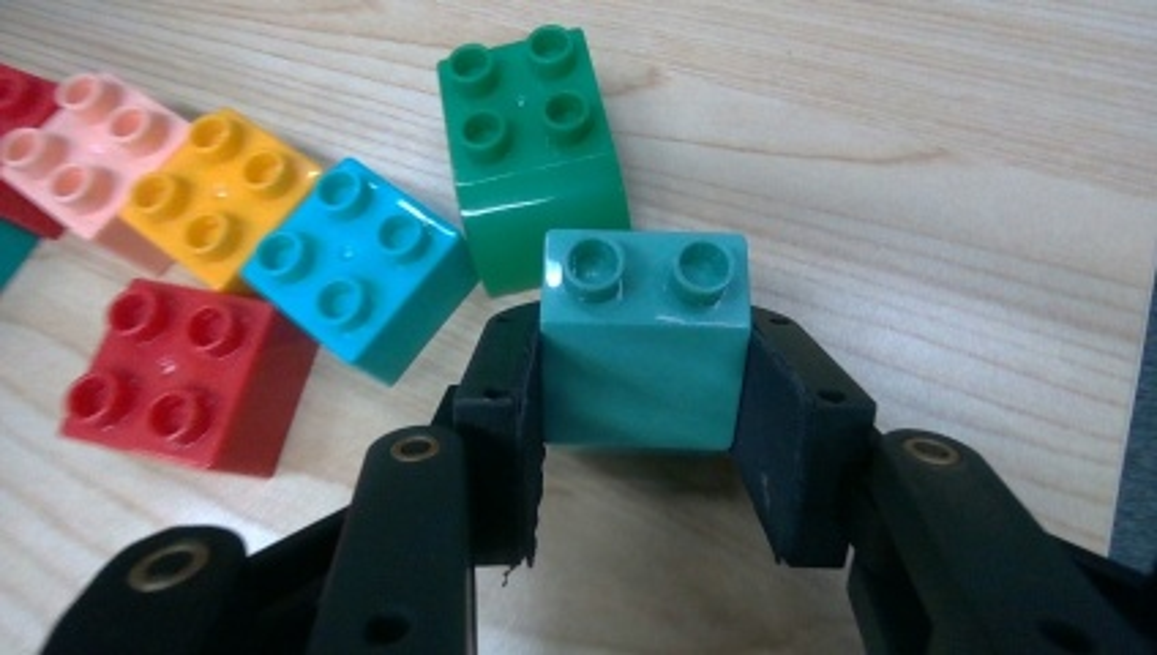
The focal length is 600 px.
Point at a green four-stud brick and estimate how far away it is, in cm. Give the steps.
Location: (528, 143)
Endpoints: (454, 177), (611, 139)
Size in pixels = √((611 − 454)² + (177 − 139)²) = 162 px
Real size ≈ 3.1 cm
Distance from the camera = focal length × real size ÷ size in pixels = 600 × 3.1 ÷ 162 = 11.5 cm
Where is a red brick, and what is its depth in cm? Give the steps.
Location: (184, 372)
Endpoints: (170, 459), (212, 292)
Size in pixels = √((212 − 170)² + (459 − 292)²) = 172 px
Real size ≈ 3.1 cm
Distance from the camera = focal length × real size ÷ size in pixels = 600 × 3.1 ÷ 172 = 10.8 cm
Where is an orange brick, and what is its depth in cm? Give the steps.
Location: (219, 192)
Endpoints: (172, 256), (263, 130)
Size in pixels = √((263 − 172)² + (256 − 130)²) = 155 px
Real size ≈ 3.1 cm
Distance from the camera = focal length × real size ÷ size in pixels = 600 × 3.1 ÷ 155 = 12.0 cm
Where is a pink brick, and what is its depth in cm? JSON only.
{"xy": [88, 143], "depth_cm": 12.6}
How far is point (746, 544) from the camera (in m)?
0.106
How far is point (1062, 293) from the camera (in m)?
0.114
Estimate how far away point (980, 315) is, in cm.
11.5
